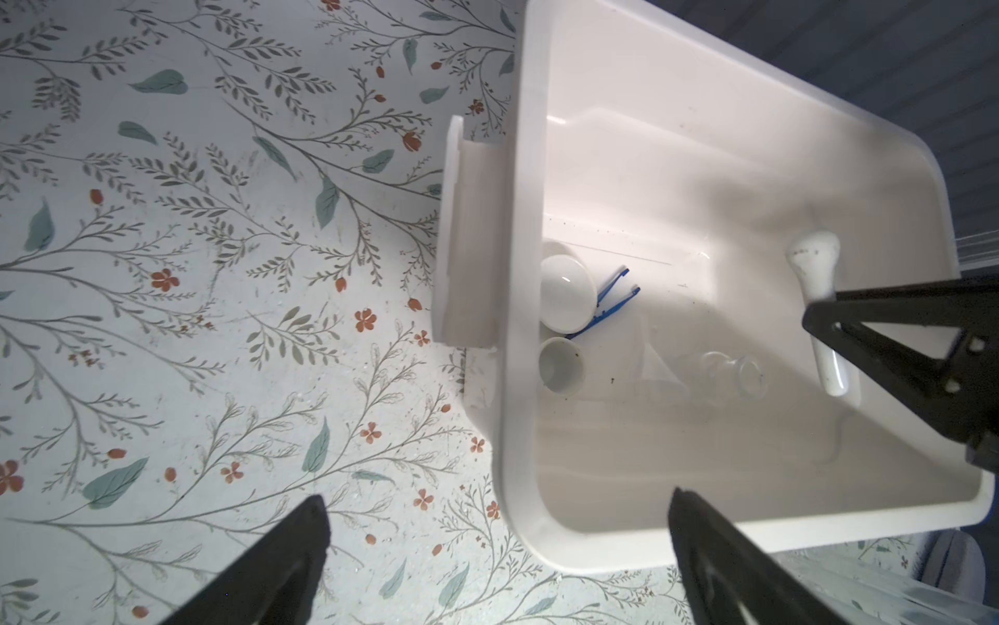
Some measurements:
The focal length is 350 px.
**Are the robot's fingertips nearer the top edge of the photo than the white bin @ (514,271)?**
no

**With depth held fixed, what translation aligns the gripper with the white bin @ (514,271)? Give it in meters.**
right 0.01 and up 0.04

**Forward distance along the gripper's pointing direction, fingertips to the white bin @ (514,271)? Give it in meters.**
0.06

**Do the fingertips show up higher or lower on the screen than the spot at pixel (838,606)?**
higher

